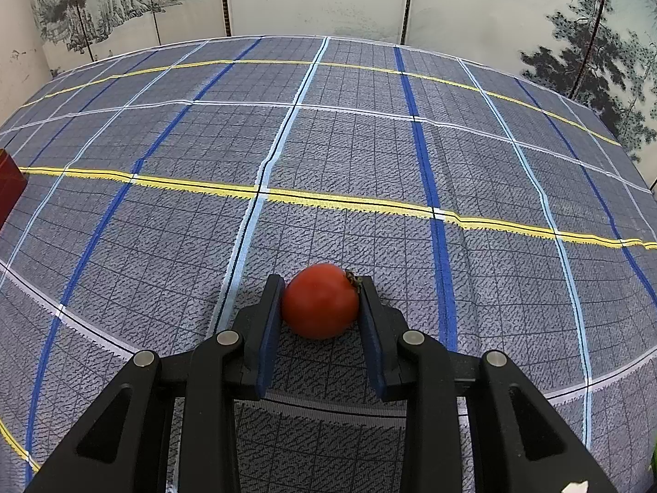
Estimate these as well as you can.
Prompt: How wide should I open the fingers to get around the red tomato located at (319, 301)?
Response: The red tomato located at (319, 301) measures 2.9 cm across.

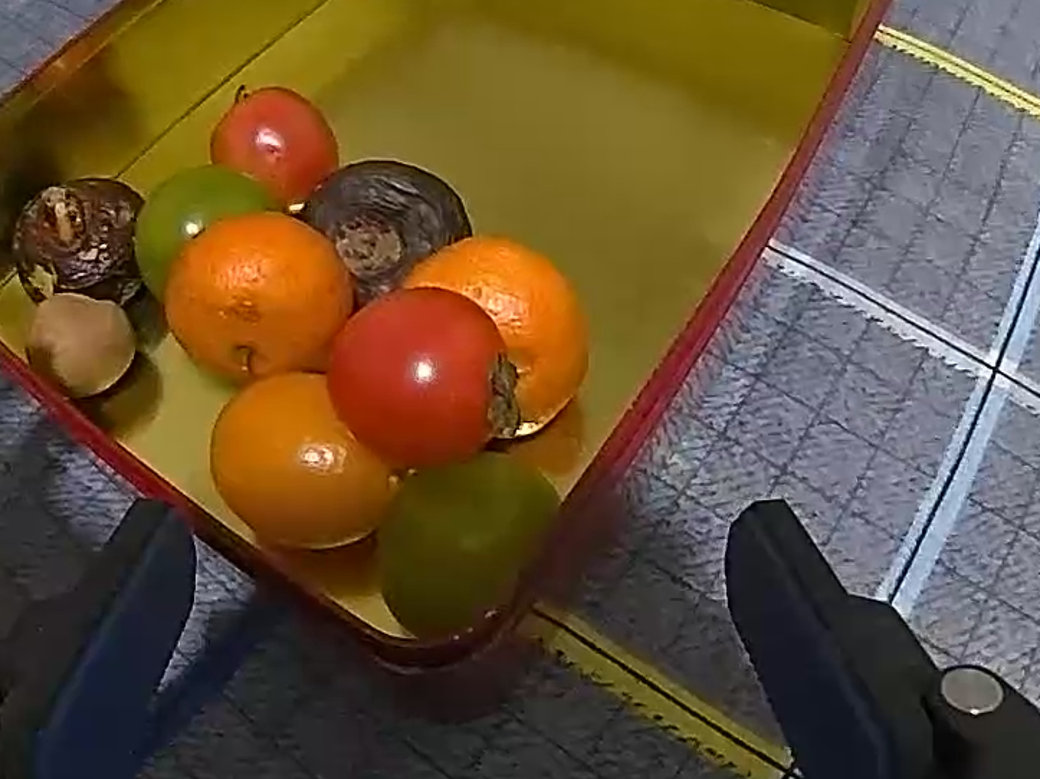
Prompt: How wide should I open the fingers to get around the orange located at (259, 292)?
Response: The orange located at (259, 292) measures 3.9 cm across.

